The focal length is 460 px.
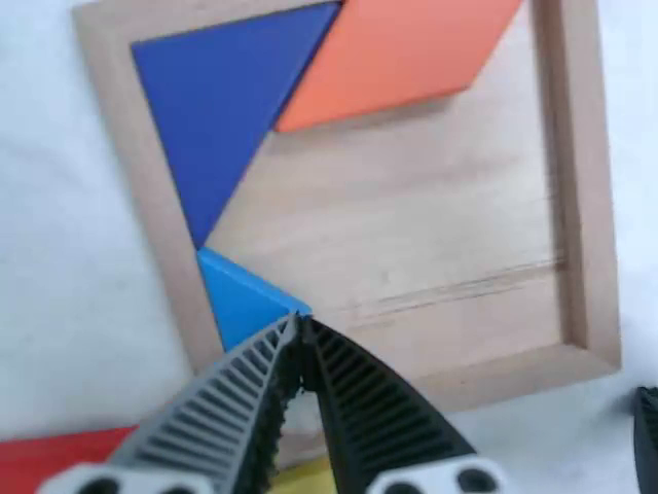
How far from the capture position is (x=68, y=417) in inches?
5.25

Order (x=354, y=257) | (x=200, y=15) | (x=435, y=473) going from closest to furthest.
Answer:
(x=435, y=473)
(x=200, y=15)
(x=354, y=257)

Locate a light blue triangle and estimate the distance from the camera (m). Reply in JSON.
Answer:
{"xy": [242, 298], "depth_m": 0.124}

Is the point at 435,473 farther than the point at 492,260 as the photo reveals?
No

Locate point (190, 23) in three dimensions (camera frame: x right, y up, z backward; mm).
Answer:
(-32, 51, -107)

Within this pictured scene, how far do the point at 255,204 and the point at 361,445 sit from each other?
0.066 meters

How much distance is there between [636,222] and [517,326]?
48 millimetres

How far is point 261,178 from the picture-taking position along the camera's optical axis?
0.121 m

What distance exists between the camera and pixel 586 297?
0.132 metres

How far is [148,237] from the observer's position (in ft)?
0.389

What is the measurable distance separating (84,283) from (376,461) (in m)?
0.091

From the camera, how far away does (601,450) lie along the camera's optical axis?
6.13 inches

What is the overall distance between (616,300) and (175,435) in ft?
0.396

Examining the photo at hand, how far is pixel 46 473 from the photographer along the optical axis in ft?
0.416

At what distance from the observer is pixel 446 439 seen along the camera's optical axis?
8.4 cm

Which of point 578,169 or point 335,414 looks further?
point 578,169

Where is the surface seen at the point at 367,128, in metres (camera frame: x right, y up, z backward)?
(0.010, 0.031, -0.122)

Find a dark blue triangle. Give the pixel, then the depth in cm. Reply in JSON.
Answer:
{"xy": [217, 114], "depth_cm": 11.0}

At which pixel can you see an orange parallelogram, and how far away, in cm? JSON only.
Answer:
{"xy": [401, 53], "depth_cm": 11.0}

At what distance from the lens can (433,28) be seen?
109 millimetres
